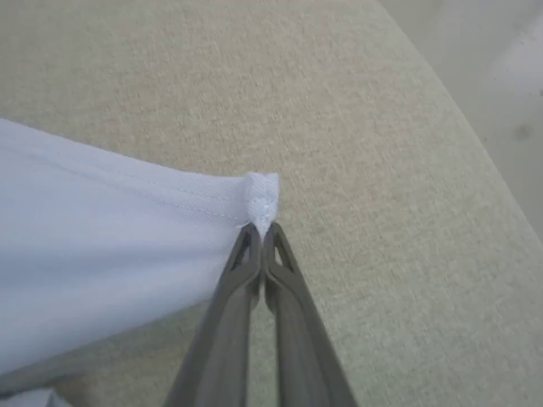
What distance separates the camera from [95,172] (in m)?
0.133

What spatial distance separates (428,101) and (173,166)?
0.531 feet

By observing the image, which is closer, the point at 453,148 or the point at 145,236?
the point at 145,236

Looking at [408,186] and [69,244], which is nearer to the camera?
[69,244]

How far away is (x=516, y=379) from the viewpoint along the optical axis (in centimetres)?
13.1

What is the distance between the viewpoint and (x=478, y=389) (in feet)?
0.418

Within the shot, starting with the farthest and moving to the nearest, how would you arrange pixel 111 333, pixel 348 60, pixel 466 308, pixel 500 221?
pixel 348 60, pixel 500 221, pixel 466 308, pixel 111 333

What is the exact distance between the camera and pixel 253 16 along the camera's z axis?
190 mm

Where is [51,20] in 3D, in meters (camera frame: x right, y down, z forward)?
(-0.146, -0.122, 0.168)

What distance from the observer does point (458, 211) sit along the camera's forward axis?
0.520 ft

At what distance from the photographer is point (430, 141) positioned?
17.2cm

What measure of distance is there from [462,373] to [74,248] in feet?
0.610

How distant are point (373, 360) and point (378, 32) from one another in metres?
0.206

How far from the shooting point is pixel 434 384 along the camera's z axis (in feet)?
0.412

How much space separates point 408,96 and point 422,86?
0.60 inches

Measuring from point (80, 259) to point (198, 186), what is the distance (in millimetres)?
64

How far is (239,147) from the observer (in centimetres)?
14.9

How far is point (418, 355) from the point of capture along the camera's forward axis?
0.129m

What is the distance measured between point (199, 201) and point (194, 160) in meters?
0.023

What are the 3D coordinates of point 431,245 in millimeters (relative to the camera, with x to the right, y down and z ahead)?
(82, 22, 149)

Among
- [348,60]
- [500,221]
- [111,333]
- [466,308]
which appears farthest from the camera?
[348,60]

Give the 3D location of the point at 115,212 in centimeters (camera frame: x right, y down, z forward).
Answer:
(-7.6, 0.4, 12.9)

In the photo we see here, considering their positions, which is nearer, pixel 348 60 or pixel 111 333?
pixel 111 333
